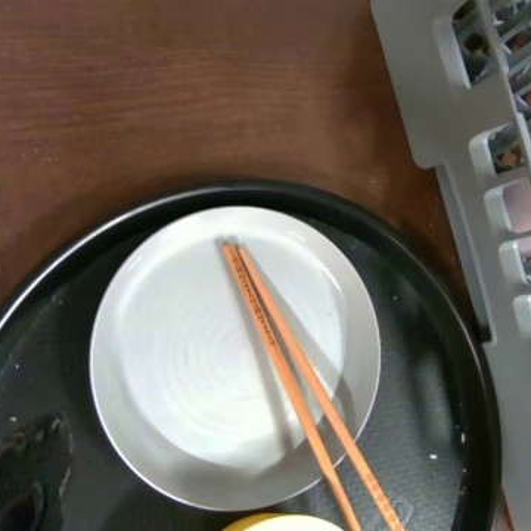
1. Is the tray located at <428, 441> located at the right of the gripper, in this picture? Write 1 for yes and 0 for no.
1
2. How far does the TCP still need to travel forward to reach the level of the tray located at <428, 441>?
Measured along the approach axis, the fingertips are short of the tray located at <428, 441> by 19.8 cm.
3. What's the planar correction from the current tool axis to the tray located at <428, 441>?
The in-plane displacement from the gripper axis to the tray located at <428, 441> amounts to 9.1 cm to the right and 20.8 cm down.
